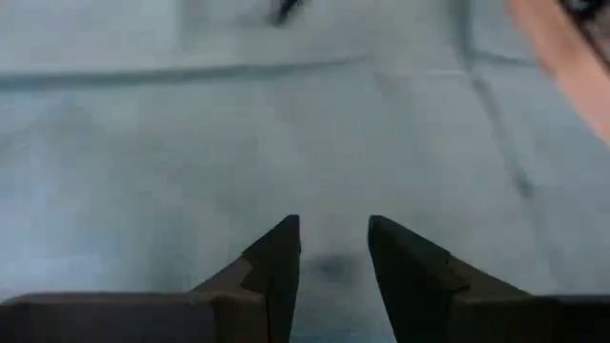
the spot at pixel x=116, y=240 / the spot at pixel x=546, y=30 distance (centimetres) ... 38
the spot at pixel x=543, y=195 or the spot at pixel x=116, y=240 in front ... spot at pixel x=116, y=240
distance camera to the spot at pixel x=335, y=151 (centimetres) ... 16
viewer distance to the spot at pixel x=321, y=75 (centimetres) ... 18
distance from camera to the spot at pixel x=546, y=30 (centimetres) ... 29
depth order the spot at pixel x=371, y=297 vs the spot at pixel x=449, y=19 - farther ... spot at pixel x=449, y=19
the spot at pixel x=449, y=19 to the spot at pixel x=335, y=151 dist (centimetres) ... 18
